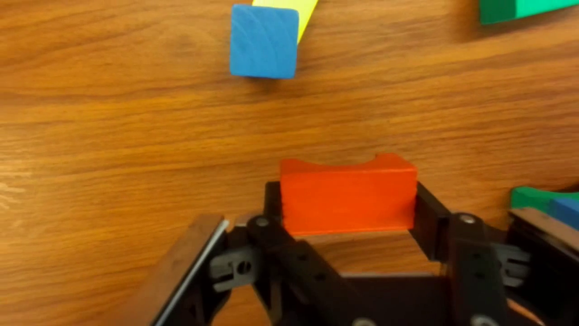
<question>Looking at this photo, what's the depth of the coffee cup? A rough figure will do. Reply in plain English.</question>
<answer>I can't tell, because I don't see any coffee cup.</answer>
<question>For this image, determine the depth of pixel column 179, row 100. A rough figure will do. Reply in plain English.</question>
<answer>0.19 meters from the camera.</answer>
